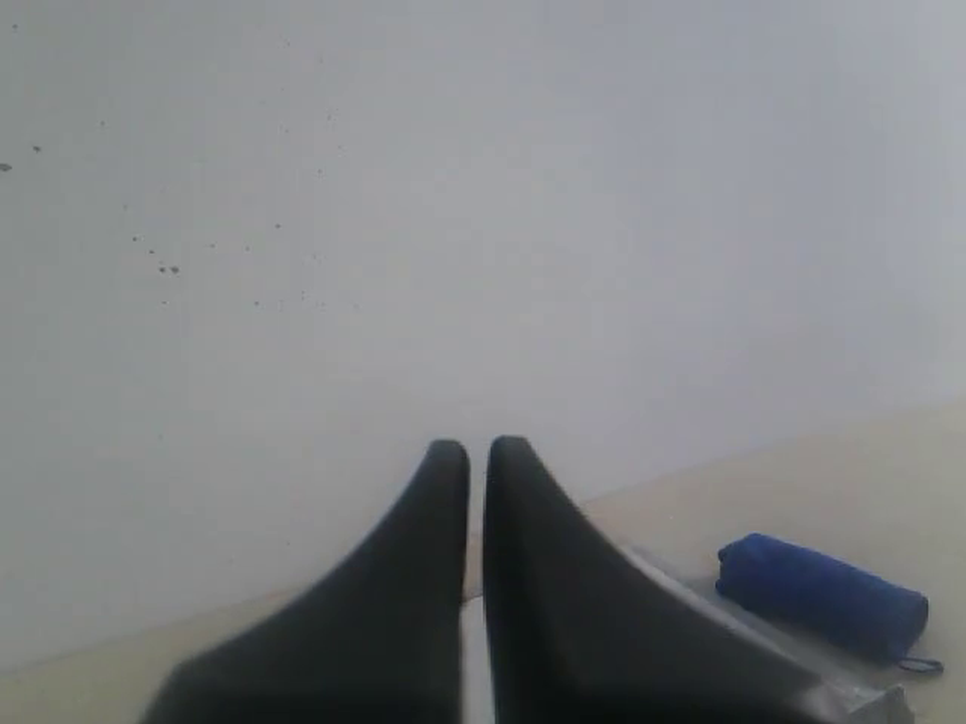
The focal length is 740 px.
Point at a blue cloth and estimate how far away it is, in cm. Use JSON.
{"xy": [787, 581], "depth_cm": 60.8}
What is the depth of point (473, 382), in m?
0.774
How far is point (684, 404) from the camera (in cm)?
90.6
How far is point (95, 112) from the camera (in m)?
0.570
